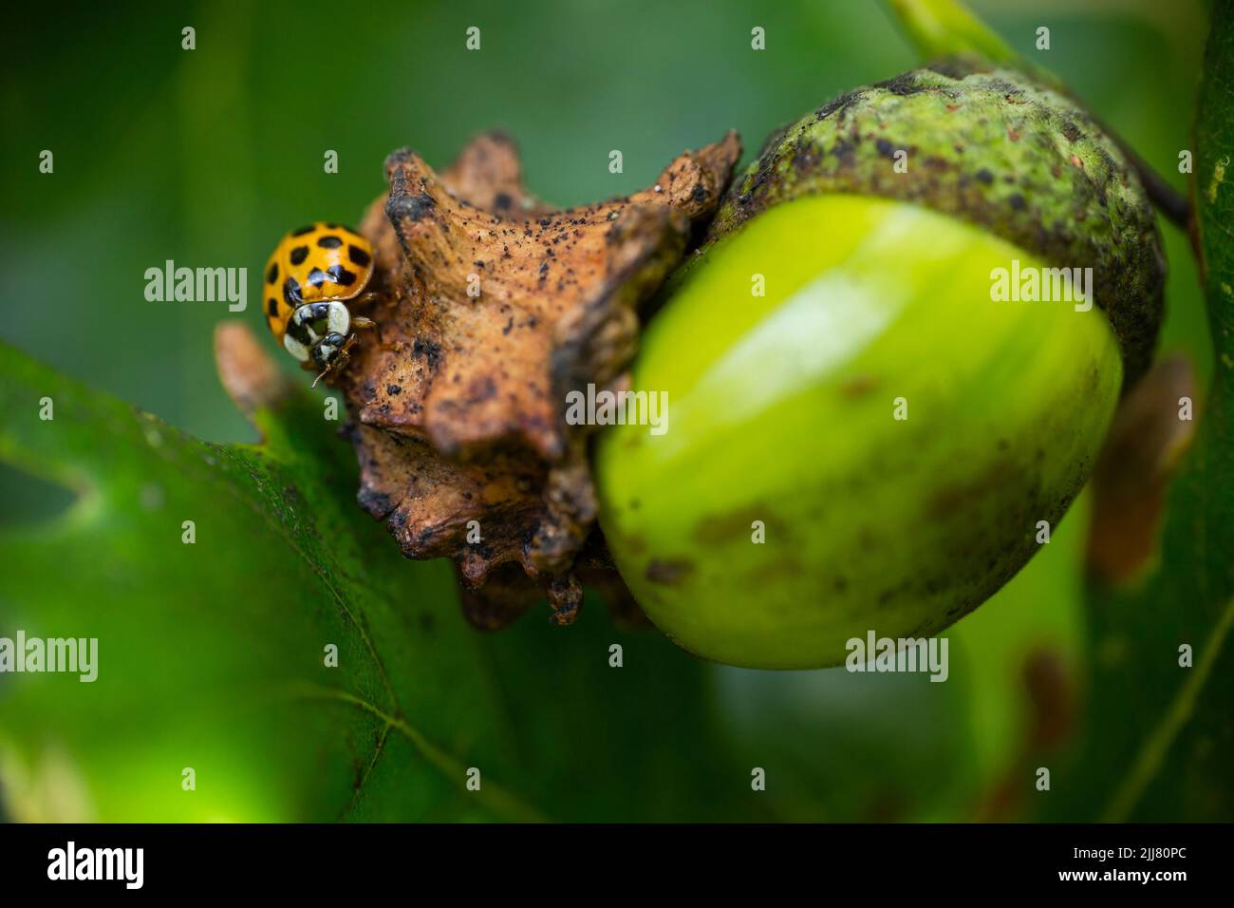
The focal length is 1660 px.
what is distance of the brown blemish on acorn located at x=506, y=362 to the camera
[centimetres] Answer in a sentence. From the viewpoint of this photo, the brown blemish on acorn located at x=506, y=362 is 6 cm away.
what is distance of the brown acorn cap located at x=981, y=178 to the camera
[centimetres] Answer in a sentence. From the viewpoint of this photo, the brown acorn cap located at x=981, y=178 is 6 cm away.
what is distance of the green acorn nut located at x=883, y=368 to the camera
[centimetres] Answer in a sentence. From the viewpoint of this photo, the green acorn nut located at x=883, y=368 is 6 cm away.
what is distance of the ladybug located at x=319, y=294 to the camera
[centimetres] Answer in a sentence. From the viewpoint of this photo, the ladybug located at x=319, y=294 is 7 cm away.
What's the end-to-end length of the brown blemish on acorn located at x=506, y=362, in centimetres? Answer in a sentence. The physical length of the brown blemish on acorn located at x=506, y=362 comes to roughly 2 cm.
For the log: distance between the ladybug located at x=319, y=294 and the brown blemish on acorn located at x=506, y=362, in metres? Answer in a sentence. The distance separating the ladybug located at x=319, y=294 and the brown blemish on acorn located at x=506, y=362 is roughly 0.01 m.
